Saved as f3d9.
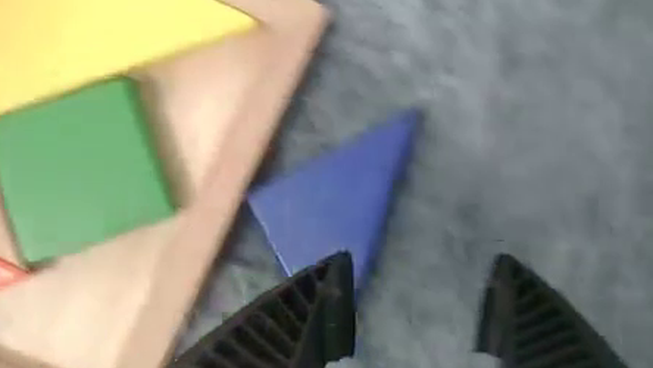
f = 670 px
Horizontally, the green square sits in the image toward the left.
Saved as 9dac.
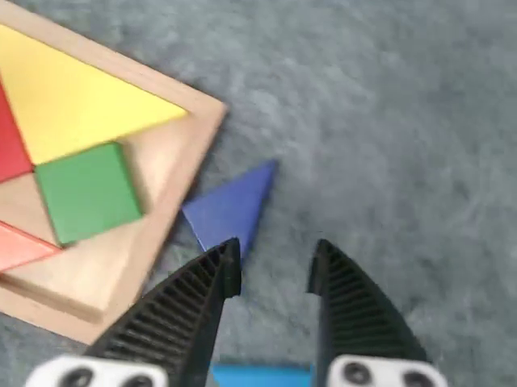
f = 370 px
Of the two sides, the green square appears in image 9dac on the left.
